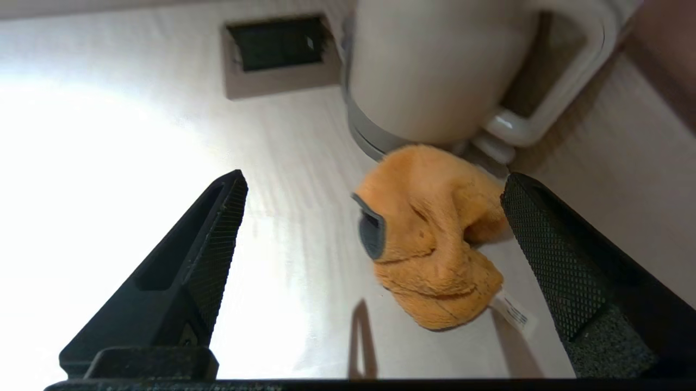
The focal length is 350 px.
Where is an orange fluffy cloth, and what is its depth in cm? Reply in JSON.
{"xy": [426, 197], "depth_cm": 26.4}
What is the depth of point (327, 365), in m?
0.266
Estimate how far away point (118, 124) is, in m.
0.361
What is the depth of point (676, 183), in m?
0.203
